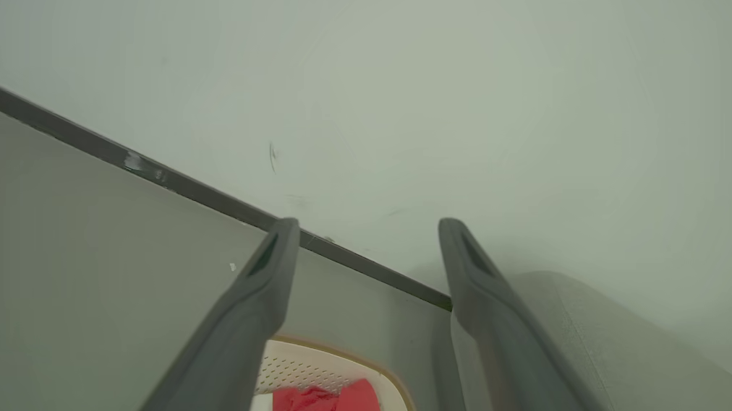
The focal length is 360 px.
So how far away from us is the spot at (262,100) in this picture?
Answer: 552 millimetres
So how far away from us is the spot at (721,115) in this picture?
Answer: 535 millimetres
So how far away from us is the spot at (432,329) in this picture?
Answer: 849 millimetres
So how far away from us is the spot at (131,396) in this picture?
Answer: 440 millimetres
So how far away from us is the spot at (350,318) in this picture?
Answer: 722 millimetres
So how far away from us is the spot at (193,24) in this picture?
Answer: 474 millimetres
